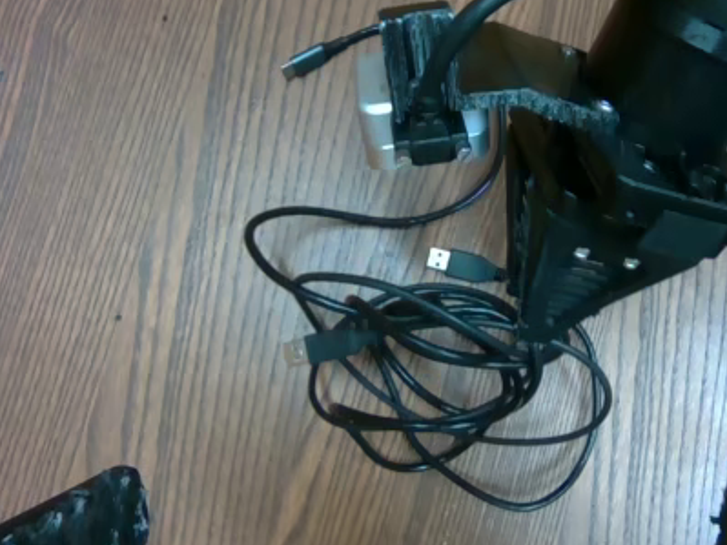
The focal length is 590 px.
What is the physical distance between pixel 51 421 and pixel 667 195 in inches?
13.74

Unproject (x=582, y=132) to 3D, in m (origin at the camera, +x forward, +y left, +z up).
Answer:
(0.175, -0.067, 0.043)

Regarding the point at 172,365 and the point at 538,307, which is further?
the point at 172,365

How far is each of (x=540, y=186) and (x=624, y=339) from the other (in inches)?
7.53

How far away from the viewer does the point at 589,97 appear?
177 millimetres

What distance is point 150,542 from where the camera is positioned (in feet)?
1.146

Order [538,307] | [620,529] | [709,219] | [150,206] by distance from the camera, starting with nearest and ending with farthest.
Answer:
[709,219] → [538,307] → [620,529] → [150,206]

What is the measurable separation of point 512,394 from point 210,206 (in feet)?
0.692

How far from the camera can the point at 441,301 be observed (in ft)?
1.145

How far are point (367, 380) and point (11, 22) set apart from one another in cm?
30.5

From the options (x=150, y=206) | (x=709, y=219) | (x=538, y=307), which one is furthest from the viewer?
(x=150, y=206)

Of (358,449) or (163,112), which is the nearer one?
(358,449)

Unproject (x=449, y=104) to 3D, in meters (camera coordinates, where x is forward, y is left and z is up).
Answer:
(0.169, -0.025, 0.048)

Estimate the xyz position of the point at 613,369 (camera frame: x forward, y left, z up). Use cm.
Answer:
(34.1, -15.1, -5.8)

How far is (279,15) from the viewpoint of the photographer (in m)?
0.382

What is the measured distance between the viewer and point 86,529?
0.084 meters

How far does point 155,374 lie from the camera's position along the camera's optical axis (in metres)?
0.360

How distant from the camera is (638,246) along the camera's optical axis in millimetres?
177

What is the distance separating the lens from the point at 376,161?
0.623 feet

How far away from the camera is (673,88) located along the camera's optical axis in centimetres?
16.4

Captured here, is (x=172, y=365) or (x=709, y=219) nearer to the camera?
(x=709, y=219)

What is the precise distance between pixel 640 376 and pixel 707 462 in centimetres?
6.6

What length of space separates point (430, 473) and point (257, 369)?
4.66 inches
